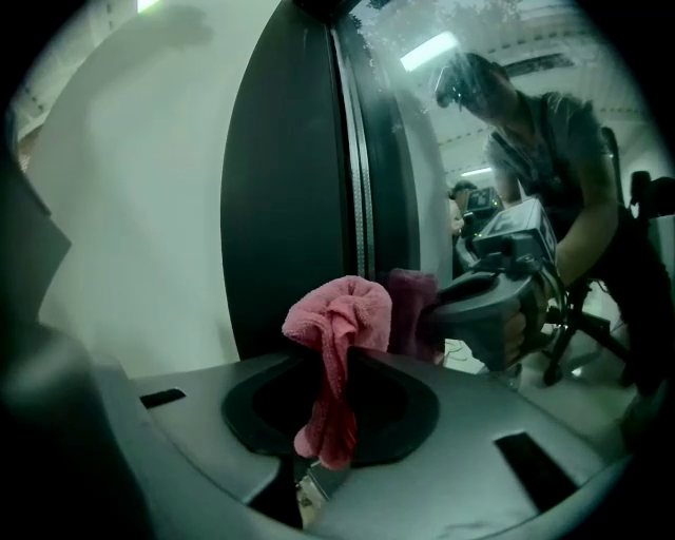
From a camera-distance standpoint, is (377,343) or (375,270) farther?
(375,270)

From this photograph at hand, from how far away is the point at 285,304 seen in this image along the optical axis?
11.5 centimetres

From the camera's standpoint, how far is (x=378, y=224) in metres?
0.150

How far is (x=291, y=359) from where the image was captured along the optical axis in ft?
0.262

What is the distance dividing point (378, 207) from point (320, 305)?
11.1 centimetres

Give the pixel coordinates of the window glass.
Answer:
(506,158)

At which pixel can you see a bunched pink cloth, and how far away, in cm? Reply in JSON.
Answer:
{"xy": [340, 317], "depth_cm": 9.4}

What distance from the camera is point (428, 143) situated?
0.280 m

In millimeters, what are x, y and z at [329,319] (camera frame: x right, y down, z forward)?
(-3, 31, 94)

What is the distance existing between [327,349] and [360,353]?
0.019 meters

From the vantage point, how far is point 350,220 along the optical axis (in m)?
0.134

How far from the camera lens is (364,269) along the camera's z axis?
0.461 feet

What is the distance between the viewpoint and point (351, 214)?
134 mm

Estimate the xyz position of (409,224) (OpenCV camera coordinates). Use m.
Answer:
(0.094, -0.056, 0.187)

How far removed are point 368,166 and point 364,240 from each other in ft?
0.252

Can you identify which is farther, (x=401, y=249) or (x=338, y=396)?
(x=401, y=249)

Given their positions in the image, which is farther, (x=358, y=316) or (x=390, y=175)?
(x=390, y=175)

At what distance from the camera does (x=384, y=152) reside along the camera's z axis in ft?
0.507
